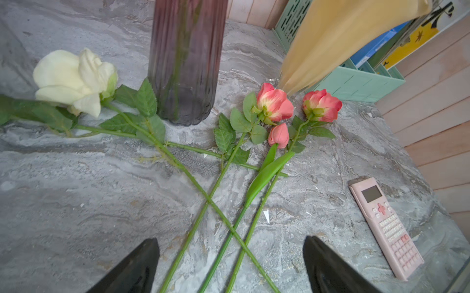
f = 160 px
Scanning the image column by column from right to left, which do you reach first, the pink calculator or the pink bud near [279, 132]?
Answer:
The pink calculator
To slide the purple vase until it touches the pink bud, which way, left or right, must the purple vase be pushed as seen in the image?
Answer:
Right
Would a coin placed midway between the pink calculator and the purple vase be on the left of the purple vase in the photo?
Answer:
No
Does the pink calculator fail to be farther from the lens than the purple vase?
Answer:
No
